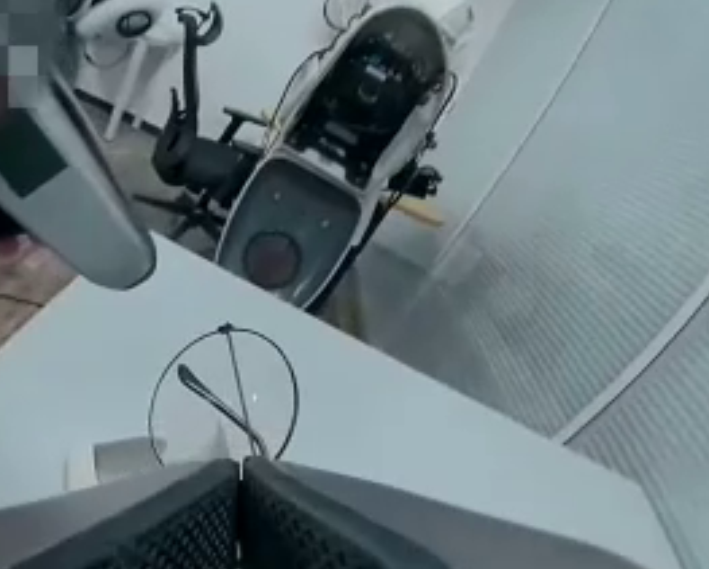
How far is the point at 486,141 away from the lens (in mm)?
2068

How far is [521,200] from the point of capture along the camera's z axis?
1.629 meters

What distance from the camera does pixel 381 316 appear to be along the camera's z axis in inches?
87.88

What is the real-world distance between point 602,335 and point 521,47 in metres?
1.819

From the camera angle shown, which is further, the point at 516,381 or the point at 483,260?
the point at 483,260

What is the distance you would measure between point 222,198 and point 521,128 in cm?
140.4

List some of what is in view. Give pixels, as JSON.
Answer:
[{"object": "thin black wire-rimmed glasses", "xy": [225, 397]}]

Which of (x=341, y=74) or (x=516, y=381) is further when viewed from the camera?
(x=516, y=381)

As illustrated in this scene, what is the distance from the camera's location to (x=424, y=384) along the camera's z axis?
0.548 meters

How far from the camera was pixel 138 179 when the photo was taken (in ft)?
6.974

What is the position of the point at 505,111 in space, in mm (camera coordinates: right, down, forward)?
(794, -853, 2023)

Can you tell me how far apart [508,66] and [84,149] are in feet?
8.532

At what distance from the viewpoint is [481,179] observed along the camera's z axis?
1.967 metres

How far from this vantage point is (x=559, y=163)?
4.965 feet

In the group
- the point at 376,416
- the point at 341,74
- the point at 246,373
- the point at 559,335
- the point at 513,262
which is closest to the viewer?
the point at 246,373

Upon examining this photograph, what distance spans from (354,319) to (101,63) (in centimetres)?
246.0

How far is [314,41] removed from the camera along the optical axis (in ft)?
8.269

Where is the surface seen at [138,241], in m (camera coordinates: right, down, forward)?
(-0.071, -0.014, 0.122)
